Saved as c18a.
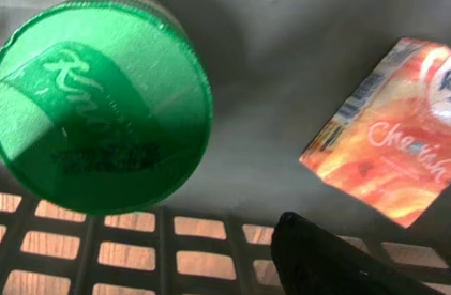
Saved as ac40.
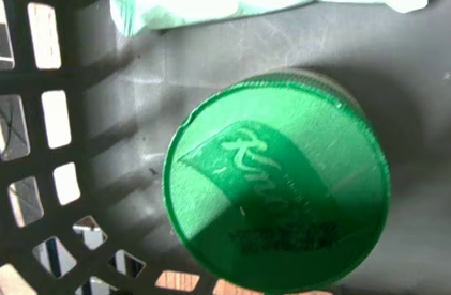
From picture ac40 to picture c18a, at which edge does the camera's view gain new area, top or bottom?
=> Bottom
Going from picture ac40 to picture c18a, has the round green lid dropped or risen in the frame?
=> Risen
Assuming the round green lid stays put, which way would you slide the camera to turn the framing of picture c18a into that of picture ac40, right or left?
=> Left
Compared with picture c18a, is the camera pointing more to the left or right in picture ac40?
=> Left
